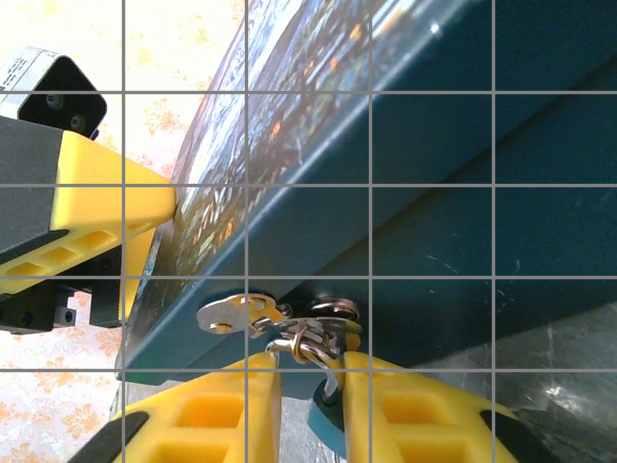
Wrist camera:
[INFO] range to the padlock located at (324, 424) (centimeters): 9.6
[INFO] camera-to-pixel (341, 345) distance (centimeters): 8.9
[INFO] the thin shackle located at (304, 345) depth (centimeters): 8.4
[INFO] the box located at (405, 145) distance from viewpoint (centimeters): 4.3
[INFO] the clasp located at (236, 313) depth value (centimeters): 7.7
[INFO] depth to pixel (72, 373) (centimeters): 58.3
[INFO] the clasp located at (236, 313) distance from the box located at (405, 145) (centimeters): 5.1
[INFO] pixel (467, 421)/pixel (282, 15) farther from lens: pixel (282, 15)
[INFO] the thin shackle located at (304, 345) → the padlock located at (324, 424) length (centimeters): 2.8
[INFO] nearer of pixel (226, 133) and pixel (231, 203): pixel (231, 203)
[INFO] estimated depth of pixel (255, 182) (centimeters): 6.3
